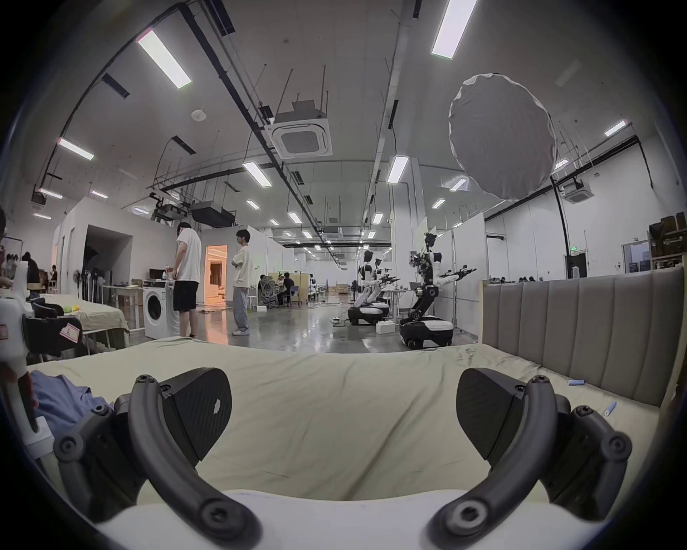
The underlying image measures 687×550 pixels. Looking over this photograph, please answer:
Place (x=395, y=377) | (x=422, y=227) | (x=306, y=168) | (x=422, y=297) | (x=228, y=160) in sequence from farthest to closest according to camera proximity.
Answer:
(x=306, y=168)
(x=228, y=160)
(x=422, y=227)
(x=422, y=297)
(x=395, y=377)

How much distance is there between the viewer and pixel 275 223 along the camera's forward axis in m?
8.670

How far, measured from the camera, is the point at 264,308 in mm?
5871

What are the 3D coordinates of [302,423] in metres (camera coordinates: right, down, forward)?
(-0.102, 0.367, 0.415)

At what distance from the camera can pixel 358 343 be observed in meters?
2.810

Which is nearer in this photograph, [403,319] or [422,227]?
[403,319]

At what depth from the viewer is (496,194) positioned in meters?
1.065

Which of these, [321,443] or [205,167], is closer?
[321,443]

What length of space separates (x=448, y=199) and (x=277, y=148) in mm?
7620

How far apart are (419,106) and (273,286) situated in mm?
7082

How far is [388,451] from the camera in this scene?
1.020 ft

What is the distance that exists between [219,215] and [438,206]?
8.961m

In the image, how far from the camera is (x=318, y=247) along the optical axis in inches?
333.74

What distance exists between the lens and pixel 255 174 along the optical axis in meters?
4.155

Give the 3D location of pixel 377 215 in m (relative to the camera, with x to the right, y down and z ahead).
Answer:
(1.305, -2.277, 7.470)

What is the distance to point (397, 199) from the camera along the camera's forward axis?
6394 mm

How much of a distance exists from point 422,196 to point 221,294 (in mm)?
8416

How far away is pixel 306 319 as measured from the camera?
15.997ft

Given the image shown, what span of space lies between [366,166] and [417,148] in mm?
1945

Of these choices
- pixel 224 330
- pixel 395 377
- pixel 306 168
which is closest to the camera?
pixel 395 377

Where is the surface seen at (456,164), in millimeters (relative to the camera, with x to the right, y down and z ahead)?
(4252, -4177, 6170)

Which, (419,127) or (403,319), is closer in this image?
(403,319)

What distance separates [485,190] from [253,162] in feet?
14.113
